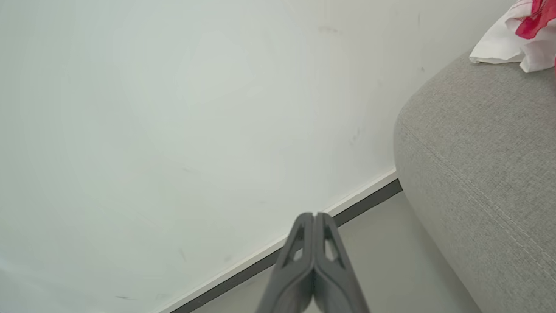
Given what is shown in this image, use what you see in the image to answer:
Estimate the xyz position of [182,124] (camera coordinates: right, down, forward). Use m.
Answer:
(-0.204, -0.065, 0.685)

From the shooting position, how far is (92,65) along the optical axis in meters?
0.637

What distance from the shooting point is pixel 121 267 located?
861 mm

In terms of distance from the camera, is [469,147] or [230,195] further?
[230,195]

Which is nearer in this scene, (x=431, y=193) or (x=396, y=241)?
(x=431, y=193)

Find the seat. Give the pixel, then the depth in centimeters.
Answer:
(537, 216), 18.1 centimeters

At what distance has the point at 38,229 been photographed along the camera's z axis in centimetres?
80.1

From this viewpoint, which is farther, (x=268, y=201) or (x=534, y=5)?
(x=268, y=201)

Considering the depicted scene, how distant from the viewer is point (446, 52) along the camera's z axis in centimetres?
61.6

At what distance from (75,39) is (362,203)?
0.700 m

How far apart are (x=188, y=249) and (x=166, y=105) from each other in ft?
1.321

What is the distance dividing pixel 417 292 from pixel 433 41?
0.510 meters

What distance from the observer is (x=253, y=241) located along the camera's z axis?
82.9cm

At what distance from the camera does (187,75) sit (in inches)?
25.31

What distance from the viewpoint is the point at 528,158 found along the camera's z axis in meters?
0.209

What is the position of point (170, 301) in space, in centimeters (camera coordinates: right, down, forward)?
(-34.6, 45.8, 92.7)

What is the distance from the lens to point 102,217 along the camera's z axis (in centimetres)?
78.7

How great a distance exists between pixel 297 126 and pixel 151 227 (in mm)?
466
